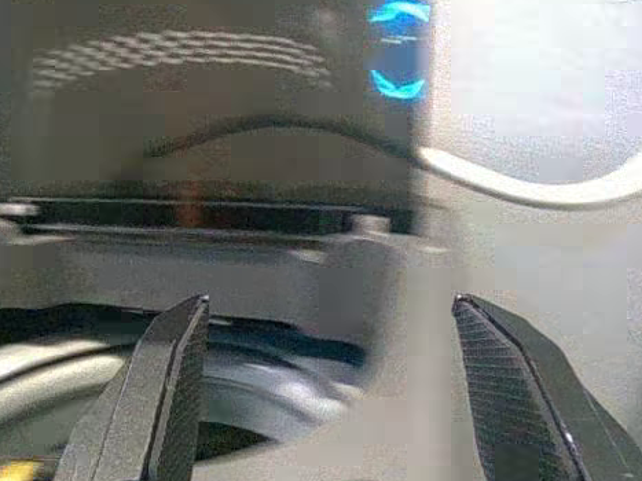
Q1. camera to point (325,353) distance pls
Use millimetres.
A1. 468 mm.

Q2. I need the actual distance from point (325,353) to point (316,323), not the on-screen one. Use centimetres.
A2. 3.4 cm.

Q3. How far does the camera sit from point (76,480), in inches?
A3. 2.5 in.

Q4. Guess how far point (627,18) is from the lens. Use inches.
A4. 21.7 in.

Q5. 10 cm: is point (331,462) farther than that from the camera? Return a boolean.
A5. True

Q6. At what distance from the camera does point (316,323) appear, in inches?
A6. 17.7 in.

